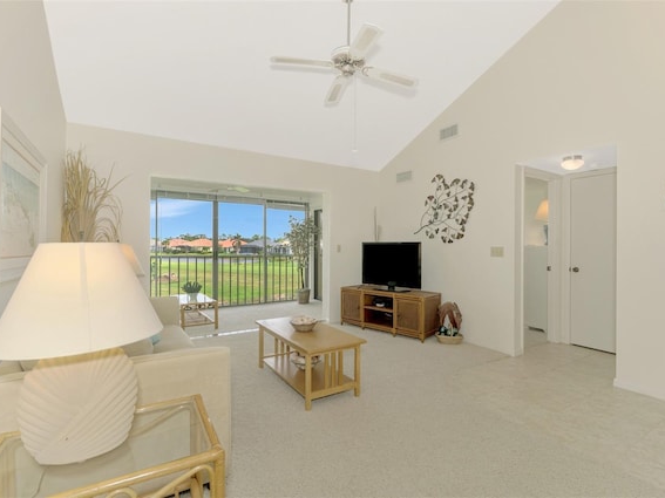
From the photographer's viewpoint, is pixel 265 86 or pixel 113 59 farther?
pixel 265 86

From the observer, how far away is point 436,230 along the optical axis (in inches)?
187

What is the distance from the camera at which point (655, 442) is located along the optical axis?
2117 millimetres

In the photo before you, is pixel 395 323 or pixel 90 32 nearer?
pixel 90 32

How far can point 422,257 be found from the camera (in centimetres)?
498

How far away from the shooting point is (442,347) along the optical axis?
4110 millimetres

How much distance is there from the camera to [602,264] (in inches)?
154

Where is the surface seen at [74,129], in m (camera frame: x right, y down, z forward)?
(-2.77, -1.29, 3.74)

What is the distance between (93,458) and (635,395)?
373 centimetres

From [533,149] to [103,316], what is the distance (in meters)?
4.03

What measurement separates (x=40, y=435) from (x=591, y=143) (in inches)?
167

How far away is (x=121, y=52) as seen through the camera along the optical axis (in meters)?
3.15

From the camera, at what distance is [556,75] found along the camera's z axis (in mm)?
3403

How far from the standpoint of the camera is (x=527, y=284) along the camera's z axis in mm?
4769

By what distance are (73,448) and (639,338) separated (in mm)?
3867

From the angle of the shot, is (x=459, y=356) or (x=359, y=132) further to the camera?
(x=359, y=132)

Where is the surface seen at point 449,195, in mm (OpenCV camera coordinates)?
(1571, -720, 4531)

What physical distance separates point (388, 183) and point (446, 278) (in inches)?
74.9

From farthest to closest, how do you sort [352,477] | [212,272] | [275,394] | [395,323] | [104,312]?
1. [212,272]
2. [395,323]
3. [275,394]
4. [352,477]
5. [104,312]

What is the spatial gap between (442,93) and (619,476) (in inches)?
160

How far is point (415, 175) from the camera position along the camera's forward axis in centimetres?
509

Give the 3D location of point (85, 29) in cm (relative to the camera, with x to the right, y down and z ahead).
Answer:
(-206, -183, 290)

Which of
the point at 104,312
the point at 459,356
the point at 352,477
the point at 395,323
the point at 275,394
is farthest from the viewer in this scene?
the point at 395,323
